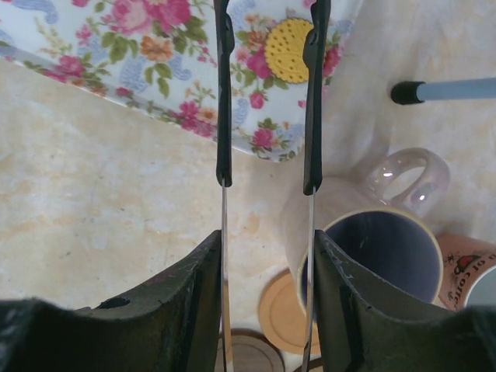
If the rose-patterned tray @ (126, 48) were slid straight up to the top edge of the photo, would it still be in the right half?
No.
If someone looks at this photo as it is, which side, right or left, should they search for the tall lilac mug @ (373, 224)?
Right.
